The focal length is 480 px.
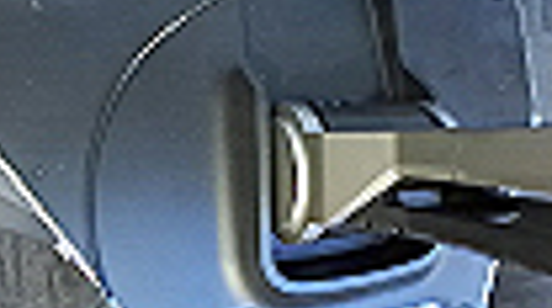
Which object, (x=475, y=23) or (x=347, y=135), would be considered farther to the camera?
(x=475, y=23)

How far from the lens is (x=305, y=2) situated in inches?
21.31

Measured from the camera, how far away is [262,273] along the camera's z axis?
43.4 centimetres

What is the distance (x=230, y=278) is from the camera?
43.5 cm

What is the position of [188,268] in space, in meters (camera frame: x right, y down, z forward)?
(-0.075, 0.099, 0.425)

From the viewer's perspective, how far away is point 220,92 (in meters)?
0.45

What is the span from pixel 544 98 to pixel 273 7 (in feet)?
2.66

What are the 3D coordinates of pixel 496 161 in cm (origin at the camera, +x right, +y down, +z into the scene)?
(11.2, 0.4, 23.2)

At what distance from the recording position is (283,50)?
516 millimetres

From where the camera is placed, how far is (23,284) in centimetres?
65.9

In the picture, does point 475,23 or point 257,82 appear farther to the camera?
point 475,23

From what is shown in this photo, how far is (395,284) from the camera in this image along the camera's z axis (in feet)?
1.65

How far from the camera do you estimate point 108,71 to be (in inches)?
16.43

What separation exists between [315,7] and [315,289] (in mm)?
312

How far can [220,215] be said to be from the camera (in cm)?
43.7

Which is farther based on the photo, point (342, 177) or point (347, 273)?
point (347, 273)

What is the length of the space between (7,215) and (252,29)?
0.945 feet

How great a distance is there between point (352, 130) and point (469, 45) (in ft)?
0.95

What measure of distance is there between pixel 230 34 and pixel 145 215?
0.19m

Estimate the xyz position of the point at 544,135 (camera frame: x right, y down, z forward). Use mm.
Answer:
(123, -8, 207)

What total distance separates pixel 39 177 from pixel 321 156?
221mm
